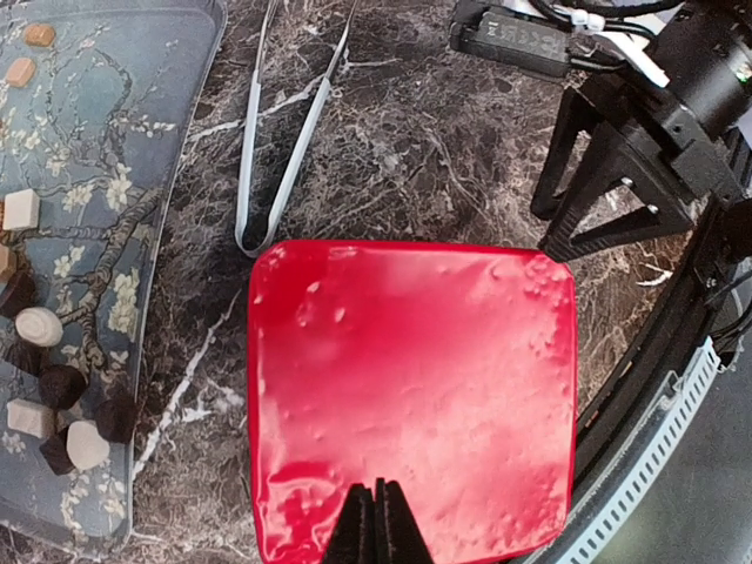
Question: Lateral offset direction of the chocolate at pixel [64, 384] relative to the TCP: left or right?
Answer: left

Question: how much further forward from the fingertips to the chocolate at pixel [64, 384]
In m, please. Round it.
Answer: approx. 0.10 m

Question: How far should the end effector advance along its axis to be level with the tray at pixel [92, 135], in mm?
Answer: approx. 199 mm

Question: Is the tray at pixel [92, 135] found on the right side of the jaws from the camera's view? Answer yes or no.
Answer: no

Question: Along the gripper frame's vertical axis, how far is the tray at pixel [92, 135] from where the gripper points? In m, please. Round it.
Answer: 0.09 m up

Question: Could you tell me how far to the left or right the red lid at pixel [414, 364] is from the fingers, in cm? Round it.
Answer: 2 cm right

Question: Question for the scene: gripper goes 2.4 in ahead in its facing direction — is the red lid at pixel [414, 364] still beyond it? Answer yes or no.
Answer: yes

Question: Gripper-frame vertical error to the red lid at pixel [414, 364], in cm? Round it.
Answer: 3 cm down

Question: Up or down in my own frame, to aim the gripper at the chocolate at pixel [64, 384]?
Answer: down

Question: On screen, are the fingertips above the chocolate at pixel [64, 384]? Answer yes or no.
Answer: no

